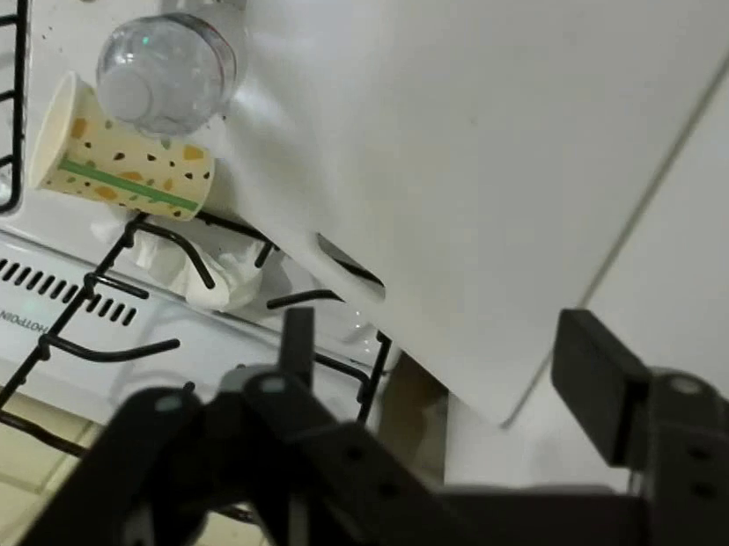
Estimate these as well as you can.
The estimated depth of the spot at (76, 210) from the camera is five hundred thirty millimetres.
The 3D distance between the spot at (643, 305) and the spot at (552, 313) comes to sixty-four millimetres.
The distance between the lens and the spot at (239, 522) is four hundred eighty-three millimetres.
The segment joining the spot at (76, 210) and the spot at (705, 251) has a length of four hundred sixty-two millimetres.
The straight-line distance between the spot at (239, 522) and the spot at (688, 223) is three hundred seventy-one millimetres.
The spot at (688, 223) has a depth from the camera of two hundred eighty-six millimetres.
